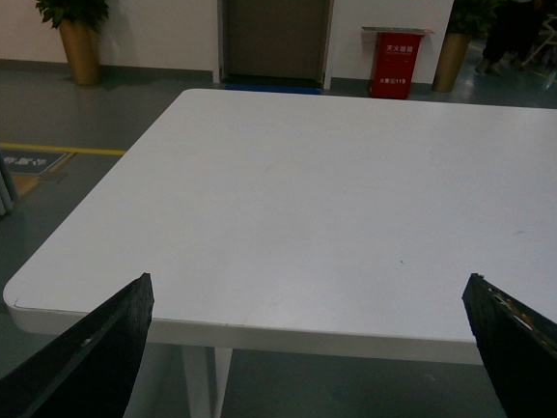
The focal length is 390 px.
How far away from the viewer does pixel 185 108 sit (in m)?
0.700

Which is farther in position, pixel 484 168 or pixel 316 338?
pixel 484 168

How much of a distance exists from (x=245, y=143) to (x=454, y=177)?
0.941ft

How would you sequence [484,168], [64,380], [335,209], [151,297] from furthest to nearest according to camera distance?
[484,168] > [335,209] > [151,297] > [64,380]

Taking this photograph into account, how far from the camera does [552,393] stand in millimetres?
73

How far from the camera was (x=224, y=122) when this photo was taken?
0.640 meters

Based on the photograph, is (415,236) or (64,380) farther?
(415,236)

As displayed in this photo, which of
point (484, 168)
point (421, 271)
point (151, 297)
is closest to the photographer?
point (151, 297)

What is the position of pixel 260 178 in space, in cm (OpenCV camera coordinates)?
(-2.2, -3.7, 46.5)

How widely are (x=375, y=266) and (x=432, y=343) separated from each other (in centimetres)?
8.0

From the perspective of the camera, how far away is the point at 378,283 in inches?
12.14

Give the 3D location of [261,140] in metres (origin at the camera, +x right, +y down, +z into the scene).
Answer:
(-0.026, -0.102, 0.578)

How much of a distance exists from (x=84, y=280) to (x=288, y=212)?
19.8cm

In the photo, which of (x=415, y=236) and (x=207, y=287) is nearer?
(x=207, y=287)

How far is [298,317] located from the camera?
0.271 meters

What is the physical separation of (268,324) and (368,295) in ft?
0.271

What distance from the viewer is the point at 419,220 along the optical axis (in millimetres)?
399

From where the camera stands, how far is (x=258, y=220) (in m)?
0.382

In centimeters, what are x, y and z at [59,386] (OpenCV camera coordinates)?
(-3.6, 3.0, 6.2)

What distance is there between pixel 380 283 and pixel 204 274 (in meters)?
0.141

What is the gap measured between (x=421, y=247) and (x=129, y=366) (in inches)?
12.50

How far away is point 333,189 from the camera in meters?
0.450

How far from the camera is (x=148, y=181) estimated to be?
1.449ft
